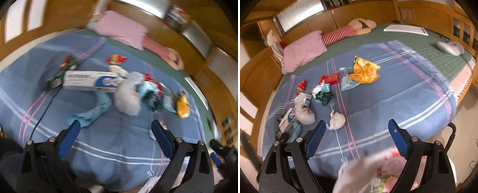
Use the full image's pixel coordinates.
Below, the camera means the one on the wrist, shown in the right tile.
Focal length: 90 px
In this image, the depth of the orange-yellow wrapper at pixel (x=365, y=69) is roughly 12.9 in.
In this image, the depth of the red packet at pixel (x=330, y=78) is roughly 15.8 in.
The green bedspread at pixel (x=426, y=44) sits 17.8 in from the camera.
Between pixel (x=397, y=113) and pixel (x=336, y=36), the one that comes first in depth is pixel (x=397, y=113).
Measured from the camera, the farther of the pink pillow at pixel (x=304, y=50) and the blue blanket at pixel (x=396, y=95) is the pink pillow.
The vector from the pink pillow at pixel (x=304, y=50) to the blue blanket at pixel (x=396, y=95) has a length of 36.8 in.
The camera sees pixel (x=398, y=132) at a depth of 3.3 in.
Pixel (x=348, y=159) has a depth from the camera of 7.9 in.
